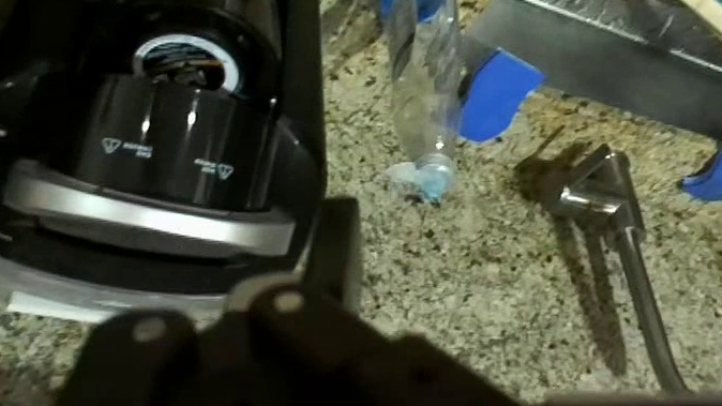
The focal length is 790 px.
Kindly provide the distance between point (229,208) and the likely coffee pod at (186,63). [inches] Just the number.
=> 3.4
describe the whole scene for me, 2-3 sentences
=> A black pod coffee maker with a silver handle sits open at the left of a speckled stone counter, with a pod visible in it. A clear plastic bottle lies near the middle and a metal tool with an angled head is on the right, with bits of blue material and a metallic strip behind them. Dark gripper fingers cover part of the bottom of the view.
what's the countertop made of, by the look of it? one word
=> Granite
Give the depth of the likely coffee pod at (186,63) relative to the camera. [inches] Just the number.
=> 15.8
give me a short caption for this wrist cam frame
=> Gripper near an open pod coffee maker
